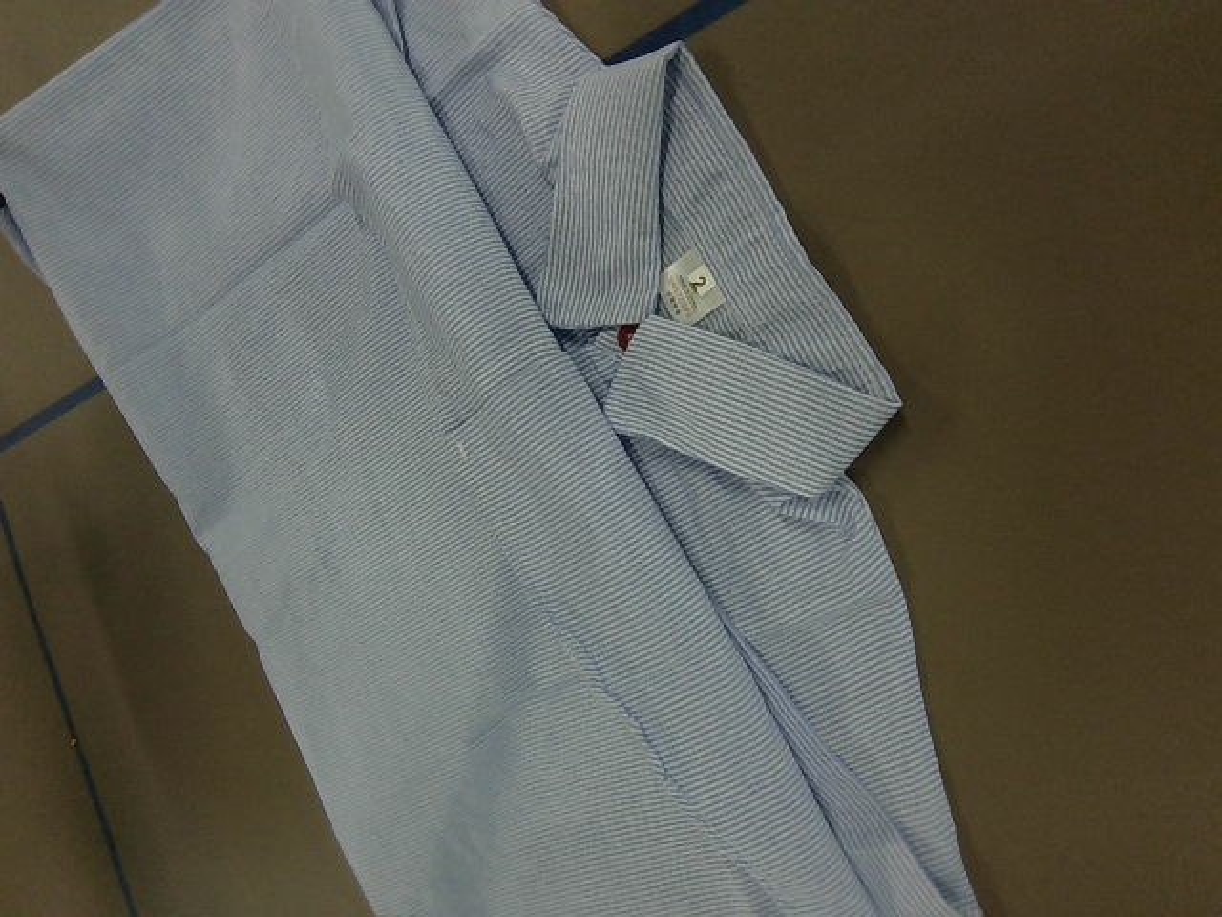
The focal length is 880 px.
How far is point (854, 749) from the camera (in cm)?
34.7
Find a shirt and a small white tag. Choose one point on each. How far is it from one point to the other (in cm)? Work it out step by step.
Shirt: pixel (361, 535), depth ≈ 43.7 cm
Small white tag: pixel (694, 287), depth ≈ 34.4 cm
Offset in the image plane ≈ 18.8 cm
Depth offset = 43.7 − 34.4 = 9.3 cm
Straight-line distance = √(offset in the image plane² + depth offset²) = √(18.8² + 9.3²) = 21.0 cm
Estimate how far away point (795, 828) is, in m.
0.34
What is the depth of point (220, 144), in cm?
45.4
